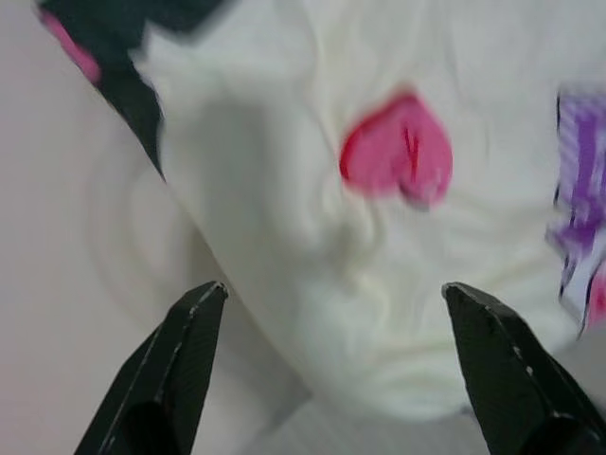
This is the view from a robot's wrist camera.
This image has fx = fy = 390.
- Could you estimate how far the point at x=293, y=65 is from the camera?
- 19.3 centimeters.
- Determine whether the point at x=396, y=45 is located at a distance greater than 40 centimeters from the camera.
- No.
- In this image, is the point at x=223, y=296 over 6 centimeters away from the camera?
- Yes.
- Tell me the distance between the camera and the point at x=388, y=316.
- 21.8 centimeters.
